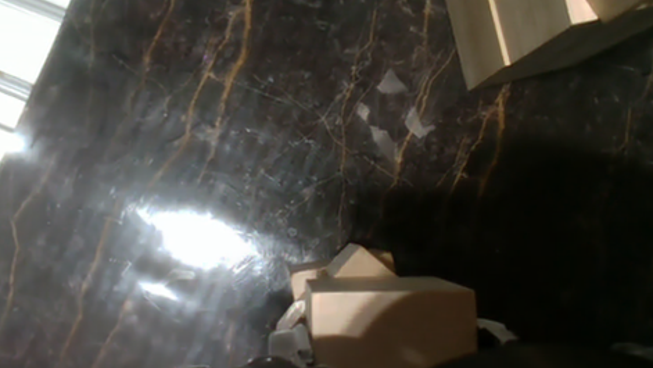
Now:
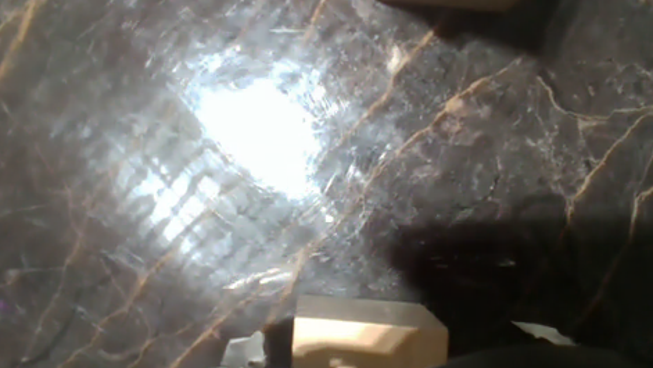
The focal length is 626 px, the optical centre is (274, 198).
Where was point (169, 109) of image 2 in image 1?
out of view
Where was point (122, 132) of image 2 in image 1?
out of view
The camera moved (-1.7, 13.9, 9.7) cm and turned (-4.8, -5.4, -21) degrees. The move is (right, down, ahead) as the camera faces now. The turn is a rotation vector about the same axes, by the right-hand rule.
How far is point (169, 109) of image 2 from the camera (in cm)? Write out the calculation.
Same point in image 1: out of view, so can't triangulate
Estimated depth ≈ 24.8 cm
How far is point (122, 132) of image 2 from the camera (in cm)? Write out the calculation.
Same point in image 1: out of view, so can't triangulate
Estimated depth ≈ 25.0 cm
